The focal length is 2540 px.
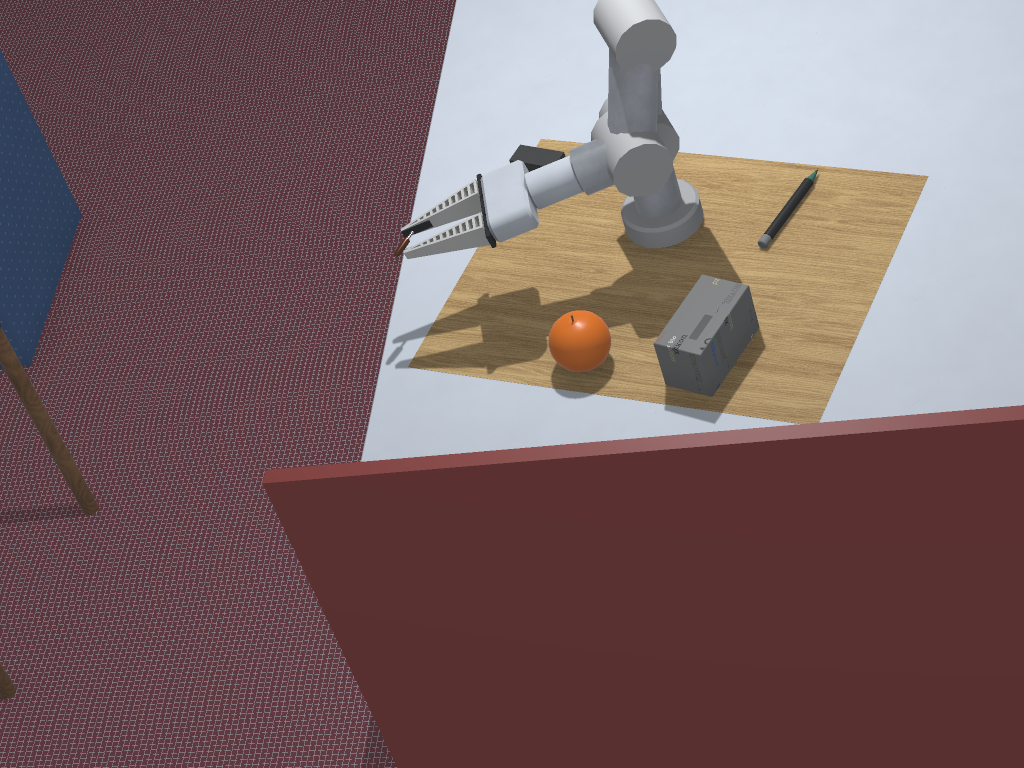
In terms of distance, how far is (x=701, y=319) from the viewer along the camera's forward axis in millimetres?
3018

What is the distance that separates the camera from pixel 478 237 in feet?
10.191

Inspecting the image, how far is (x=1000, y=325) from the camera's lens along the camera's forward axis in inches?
117.79

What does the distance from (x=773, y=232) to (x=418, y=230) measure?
44.5 cm

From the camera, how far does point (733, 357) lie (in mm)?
3048

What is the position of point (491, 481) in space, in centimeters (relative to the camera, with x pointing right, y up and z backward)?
(-2.2, -10.6, -275.1)

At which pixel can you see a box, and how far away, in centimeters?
[706,335], 299.7 centimeters

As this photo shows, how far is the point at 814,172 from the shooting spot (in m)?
3.246

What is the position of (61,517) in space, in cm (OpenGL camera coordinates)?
(-75.6, -22.4, -426.3)

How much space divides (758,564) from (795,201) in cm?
60.2

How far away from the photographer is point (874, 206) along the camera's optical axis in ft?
10.459

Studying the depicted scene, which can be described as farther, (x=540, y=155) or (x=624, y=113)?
(x=540, y=155)

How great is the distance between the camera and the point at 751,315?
3063 mm

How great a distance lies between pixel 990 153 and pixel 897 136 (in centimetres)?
12.9

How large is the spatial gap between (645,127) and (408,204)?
5.201ft

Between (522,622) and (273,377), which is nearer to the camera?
(522,622)

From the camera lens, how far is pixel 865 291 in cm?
308.7

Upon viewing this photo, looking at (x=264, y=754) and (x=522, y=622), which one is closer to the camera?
(x=522, y=622)
